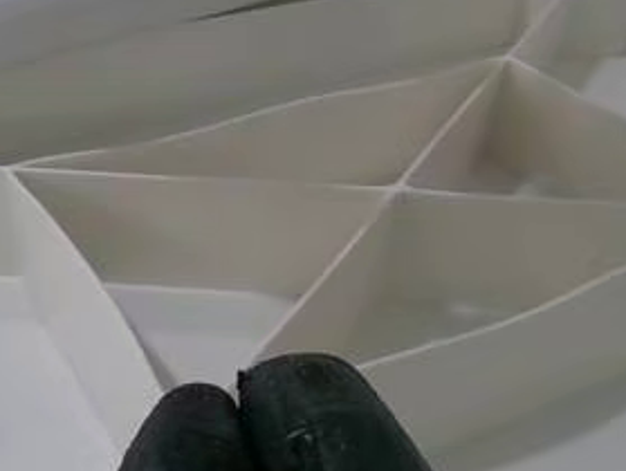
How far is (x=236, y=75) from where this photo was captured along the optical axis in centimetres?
35.5

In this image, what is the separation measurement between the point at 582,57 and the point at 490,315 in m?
0.208

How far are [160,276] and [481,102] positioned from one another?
0.132m

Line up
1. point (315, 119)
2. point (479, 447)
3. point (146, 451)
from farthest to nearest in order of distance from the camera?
point (315, 119), point (479, 447), point (146, 451)

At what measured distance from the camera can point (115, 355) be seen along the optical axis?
19.7cm

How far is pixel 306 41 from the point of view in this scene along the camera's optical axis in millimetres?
366

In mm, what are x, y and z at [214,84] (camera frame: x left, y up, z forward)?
(38, 57, 351)

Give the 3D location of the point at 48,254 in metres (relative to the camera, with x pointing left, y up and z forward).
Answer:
(0.067, -0.005, 0.226)

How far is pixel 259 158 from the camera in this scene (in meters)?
0.286

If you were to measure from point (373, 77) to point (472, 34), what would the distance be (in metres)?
0.051

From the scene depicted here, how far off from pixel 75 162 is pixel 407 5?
7.24 inches

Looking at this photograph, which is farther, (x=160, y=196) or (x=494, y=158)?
(x=494, y=158)

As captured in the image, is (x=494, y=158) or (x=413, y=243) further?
(x=494, y=158)

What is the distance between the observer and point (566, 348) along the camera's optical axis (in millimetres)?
221

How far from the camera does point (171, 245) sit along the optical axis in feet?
0.810

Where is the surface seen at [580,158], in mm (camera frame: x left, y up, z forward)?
(-86, 24, 316)

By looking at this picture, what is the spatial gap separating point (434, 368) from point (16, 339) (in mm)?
105

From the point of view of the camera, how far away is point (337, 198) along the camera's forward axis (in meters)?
0.244

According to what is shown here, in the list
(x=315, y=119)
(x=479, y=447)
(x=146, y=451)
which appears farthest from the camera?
(x=315, y=119)

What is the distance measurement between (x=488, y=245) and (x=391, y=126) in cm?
7.7

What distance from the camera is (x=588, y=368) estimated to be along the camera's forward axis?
9.03 inches

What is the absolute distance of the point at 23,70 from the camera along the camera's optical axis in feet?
1.012
